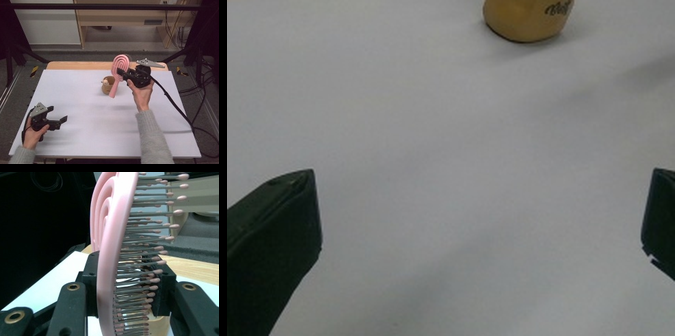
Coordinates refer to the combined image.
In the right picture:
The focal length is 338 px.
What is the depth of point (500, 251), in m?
0.166
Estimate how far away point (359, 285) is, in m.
0.147
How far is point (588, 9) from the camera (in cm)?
39.5
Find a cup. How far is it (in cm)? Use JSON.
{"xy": [533, 5], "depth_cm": 28.9}
